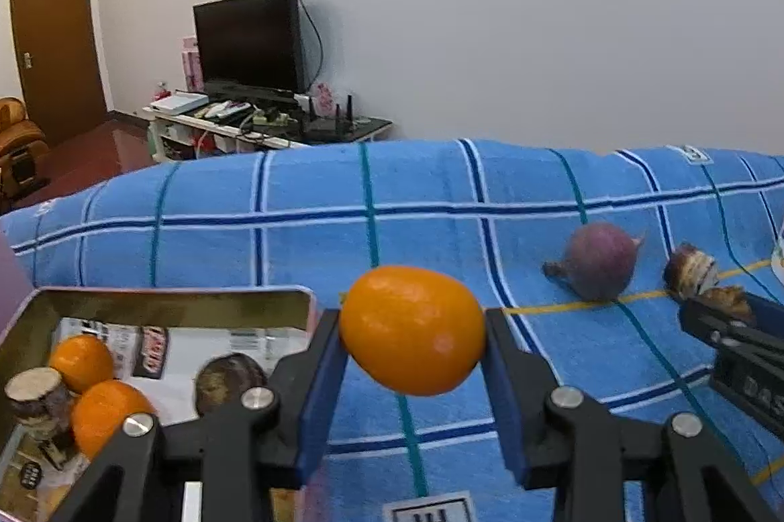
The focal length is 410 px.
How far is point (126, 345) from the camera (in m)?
0.201
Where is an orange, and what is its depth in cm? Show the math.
Position in the image: (411, 325)
Opposite edges: (341, 310), (483, 350)
Span in the image = √((483 − 341)² + (350 − 310)²) = 148 px
Real span ≈ 3.7 cm
Distance = focal length × real span / span in the image = 410 × 3.7 / 148 = 10.2 cm
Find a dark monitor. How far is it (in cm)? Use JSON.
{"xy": [247, 37], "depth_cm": 160.9}
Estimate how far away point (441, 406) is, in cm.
18.9
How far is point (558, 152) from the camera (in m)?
0.320
